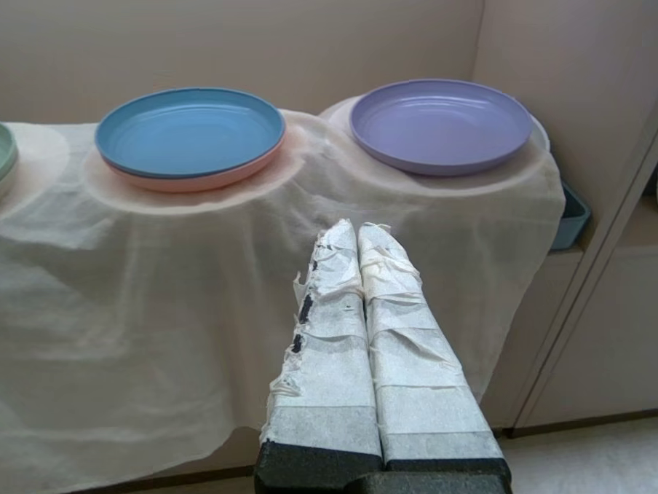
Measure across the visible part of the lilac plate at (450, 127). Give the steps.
Actual size ≈ 19.0 cm
Edge pixels: (351, 127), (530, 127)
Size in the image = 530 - 351 = 179 px
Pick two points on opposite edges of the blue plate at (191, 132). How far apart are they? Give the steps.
Actual size ≈ 19.4 cm
Edge pixels: (95, 138), (284, 127)
Size in the image = √((284 - 95)² + (138 - 127)²) = 189 px
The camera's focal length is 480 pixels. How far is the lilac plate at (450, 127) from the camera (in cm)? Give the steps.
Depth = focal length × actual size / size in the image = 480 × 19.0 / 179 = 50.9 cm
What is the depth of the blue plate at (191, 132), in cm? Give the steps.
Depth = focal length × actual size / size in the image = 480 × 19.4 / 189 = 49.3 cm
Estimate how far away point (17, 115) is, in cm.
66.1
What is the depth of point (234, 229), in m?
0.433
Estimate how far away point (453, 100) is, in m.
0.578
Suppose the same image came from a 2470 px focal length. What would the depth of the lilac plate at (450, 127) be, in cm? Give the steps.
Depth = focal length × actual size / size in the image = 2470 × 19.0 / 179 = 262.2 cm
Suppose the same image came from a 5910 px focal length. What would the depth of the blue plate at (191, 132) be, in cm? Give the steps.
Depth = focal length × actual size / size in the image = 5910 × 19.4 / 189 = 606.6 cm
